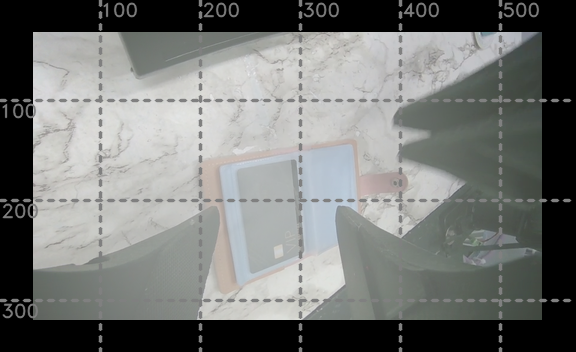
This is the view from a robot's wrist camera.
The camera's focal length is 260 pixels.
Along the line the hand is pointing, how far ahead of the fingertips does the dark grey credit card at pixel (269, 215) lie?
About 3.1cm.
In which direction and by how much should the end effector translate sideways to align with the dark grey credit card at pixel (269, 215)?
Left 0.9cm.
